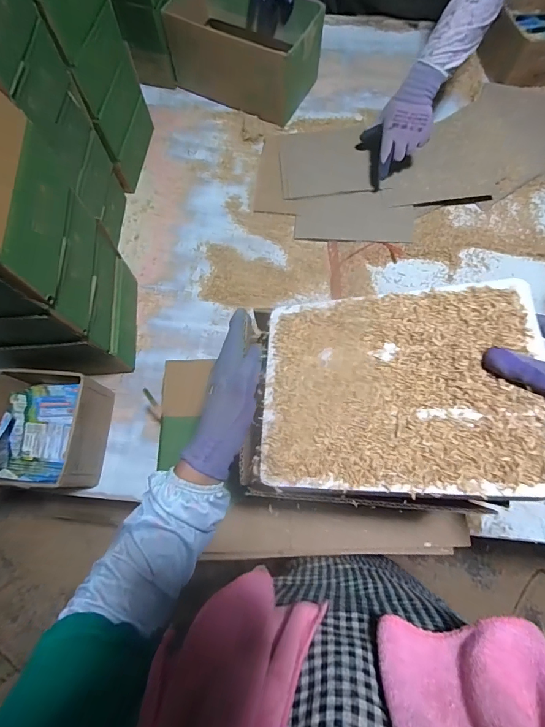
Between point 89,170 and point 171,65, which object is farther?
point 171,65

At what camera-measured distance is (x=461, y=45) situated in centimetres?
67.4

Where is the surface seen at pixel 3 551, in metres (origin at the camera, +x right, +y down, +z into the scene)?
(-0.854, 0.594, 1.292)

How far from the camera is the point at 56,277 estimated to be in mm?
463

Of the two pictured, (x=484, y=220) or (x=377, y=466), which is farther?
(x=484, y=220)

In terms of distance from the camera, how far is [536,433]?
11.81 inches

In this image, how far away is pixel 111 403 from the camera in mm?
700

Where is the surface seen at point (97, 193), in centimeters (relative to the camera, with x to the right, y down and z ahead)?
(-31.5, -30.7, 70.8)

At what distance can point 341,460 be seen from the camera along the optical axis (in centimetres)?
34.1

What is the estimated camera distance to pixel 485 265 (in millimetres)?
784

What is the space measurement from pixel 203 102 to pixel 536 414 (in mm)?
986

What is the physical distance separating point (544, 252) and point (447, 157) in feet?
0.943

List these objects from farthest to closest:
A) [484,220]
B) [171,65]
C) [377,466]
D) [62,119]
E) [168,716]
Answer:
1. [171,65]
2. [484,220]
3. [62,119]
4. [377,466]
5. [168,716]

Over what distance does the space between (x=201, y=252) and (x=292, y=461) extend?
1.870 feet

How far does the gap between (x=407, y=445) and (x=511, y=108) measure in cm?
96.3

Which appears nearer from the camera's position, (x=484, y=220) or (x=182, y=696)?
(x=182, y=696)

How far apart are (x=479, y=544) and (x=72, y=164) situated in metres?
1.509

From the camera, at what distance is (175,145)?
2.951 feet

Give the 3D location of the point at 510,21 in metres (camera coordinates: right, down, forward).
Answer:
(0.515, -0.741, 0.829)

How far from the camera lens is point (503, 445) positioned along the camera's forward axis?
304 mm

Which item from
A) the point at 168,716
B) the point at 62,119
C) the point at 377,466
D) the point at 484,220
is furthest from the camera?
the point at 484,220

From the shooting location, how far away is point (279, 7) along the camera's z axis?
83.0cm

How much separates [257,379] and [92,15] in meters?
0.681
